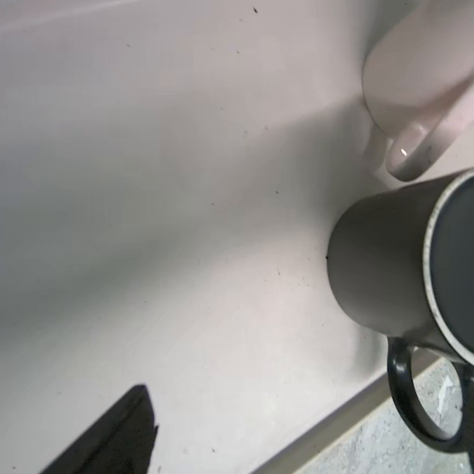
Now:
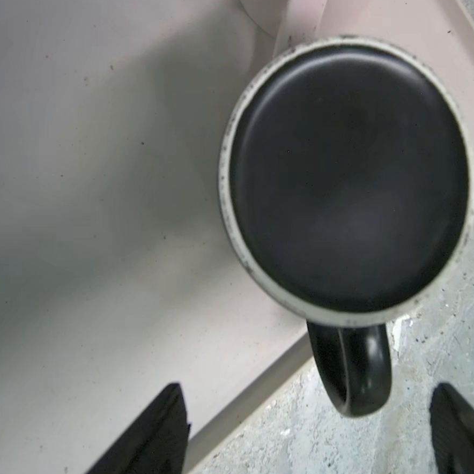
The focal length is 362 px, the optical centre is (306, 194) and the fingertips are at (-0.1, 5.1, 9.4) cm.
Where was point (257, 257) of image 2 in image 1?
[437, 305]
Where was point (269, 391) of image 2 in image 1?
[342, 429]
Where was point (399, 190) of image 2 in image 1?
out of view
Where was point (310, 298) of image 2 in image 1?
[463, 343]
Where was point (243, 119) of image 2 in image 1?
[442, 209]
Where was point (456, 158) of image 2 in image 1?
out of view
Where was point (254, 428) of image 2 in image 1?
[319, 462]
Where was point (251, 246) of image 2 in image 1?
[434, 297]
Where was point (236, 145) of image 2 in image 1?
[437, 225]
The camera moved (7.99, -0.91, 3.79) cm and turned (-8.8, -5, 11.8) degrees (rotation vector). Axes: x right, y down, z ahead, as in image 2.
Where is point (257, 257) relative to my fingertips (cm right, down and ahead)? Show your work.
Same point in image 1: (437, 305)
Lens distortion: small
With the camera's turn undone = (437, 305) rotated by (8.8, 5, -11.8) degrees = (484, 218)
Disparity in x = 484 - 257 = 227 px
Pixels from centre = 484 - 306 = 178 px
Depth = (focal length · move right - pixels from centre · move ahead) / disparity = (362 · 7.99 - 178 · 3.79) / 227 = (2892.38 - 674.62) / 227 = 2217.76 / 227 = 9.8 cm
Right of the camera = (x - centre x) · depth / focal length = (257 - 306) · 9.8 / 362 = -1.3 cm
Down from the camera = (y - centre y) · depth / focal length = (257 - 194) · 9.8 / 362 = 1.7 cm
From the fingertips = (right, down, depth) - fingertips = (-1.3, 1.7, 9.8) - (-0.1, 5.1, 9.4) = (-1.2, -3.4, 0.4) cm
Between the fingers? no
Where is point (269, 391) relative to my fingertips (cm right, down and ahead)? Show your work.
Same point in image 1: (342, 429)
Lens distortion: small
With the camera's turn undone = (342, 429) rotated by (8.8, 5, -11.8) degrees = (409, 346)
Disparity in x = 409 - 269 = 140 px
Pixels from centre = 409 - 306 = 103 px
Depth = (focal length · move right - pixels from centre · move ahead) / disparity = (362 · 7.99 - 103 · 3.79) / 140 = (2892.38 - 390.37) / 140 = 2502.01 / 140 = 17.9 cm
Right of the camera ≈ -1.8 cm
Down from the camera ≈ 9.1 cm
From the fingertips = (right, down, depth) - fingertips = (-1.8, 9.1, 17.9) - (-0.1, 5.1, 9.4) = (-1.7, 4.0, 8.5) cm
Between the fingers? no
